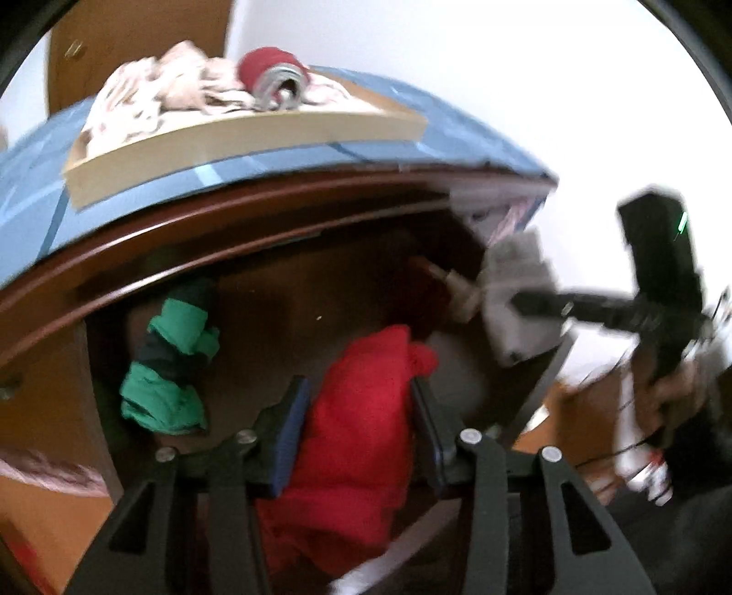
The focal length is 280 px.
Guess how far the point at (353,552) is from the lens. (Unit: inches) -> Roughly 3.0 in.
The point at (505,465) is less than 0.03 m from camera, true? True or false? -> False
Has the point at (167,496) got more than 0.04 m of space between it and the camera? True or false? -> True
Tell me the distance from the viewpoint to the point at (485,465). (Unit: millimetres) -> 70 mm, roughly.
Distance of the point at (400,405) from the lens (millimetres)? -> That's 116 mm.
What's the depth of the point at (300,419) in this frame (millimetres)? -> 111 mm, roughly.
